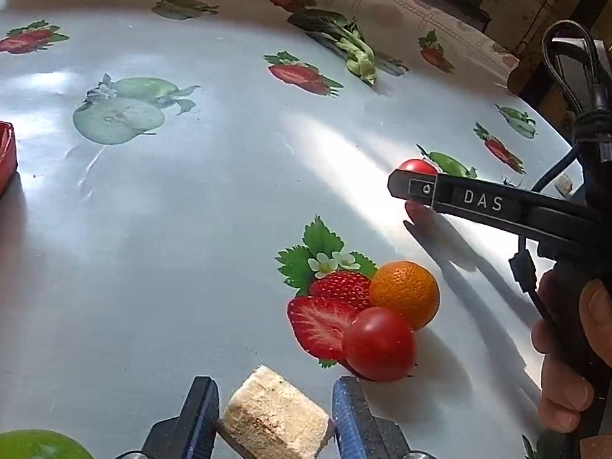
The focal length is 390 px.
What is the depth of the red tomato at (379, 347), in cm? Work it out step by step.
Actual span ~ 3.1 cm
Opposite edges: (379, 307), (379, 380)
Span in the image = 380 - 307 = 73 px
Distance from the camera = focal length * actual span / span in the image = 390 * 3.1 / 73 = 16.6 cm
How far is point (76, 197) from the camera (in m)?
0.180
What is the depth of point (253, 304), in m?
0.175
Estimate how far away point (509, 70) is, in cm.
58.7
